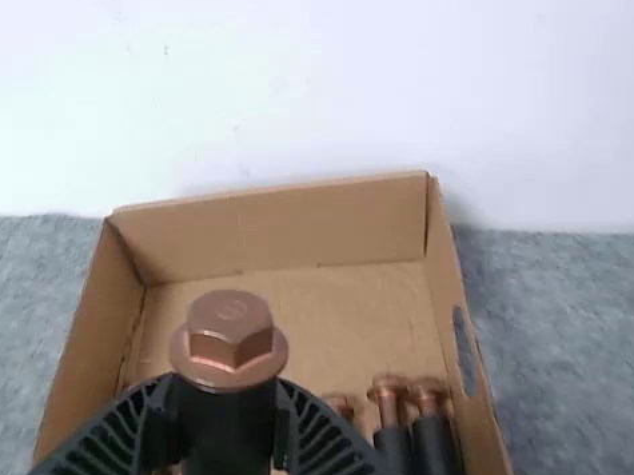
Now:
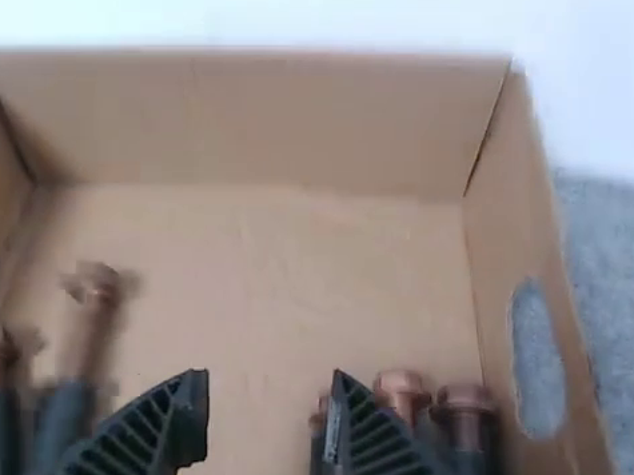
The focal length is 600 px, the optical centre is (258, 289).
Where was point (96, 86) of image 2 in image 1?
[180, 222]
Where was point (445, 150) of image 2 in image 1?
[405, 230]
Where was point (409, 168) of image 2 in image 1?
[385, 244]
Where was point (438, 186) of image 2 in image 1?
[408, 252]
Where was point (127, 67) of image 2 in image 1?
[198, 209]
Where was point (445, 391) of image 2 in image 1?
[419, 381]
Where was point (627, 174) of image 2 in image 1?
[539, 226]
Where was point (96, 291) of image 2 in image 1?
[193, 350]
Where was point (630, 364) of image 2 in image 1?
[544, 352]
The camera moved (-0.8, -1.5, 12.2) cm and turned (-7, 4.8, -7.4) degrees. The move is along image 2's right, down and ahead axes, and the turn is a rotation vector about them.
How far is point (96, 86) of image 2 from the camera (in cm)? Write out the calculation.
Same point in image 1: (180, 222)
Lens distortion: small
Without the rotation = (180, 222) rotated by (7, -4.8, 7.4) degrees = (140, 132)
Disparity in y = 132 − 86 = 46 px
Pixels from centre = 132 − 289 = -157 px
Depth = (focal length × move down − pixels from centre × move ahead) / disparity = (600 × (-1.5) − (-157) × 12.2) / 46 = (-900 − (-1915.4)) / 46 = 1015.4 / 46 = 22.1 cm
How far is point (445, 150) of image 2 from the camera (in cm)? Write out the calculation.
Same point in image 1: (405, 230)
Lens distortion: small
Without the rotation = (405, 230) rotated by (7, -4.8, 7.4) degrees = (366, 173)
Disparity in x = 366 − 445 = -79 px
Pixels from centre = 366 − 258 = 108 px
Depth = (focal length × move right − pixels from centre × move ahead) / disparity = (600 × (-0.8) − 108 × 12.2) / (-79) = (-480 − 1317.6) / (-79) = -1797.6 / (-79) = 22.8 cm
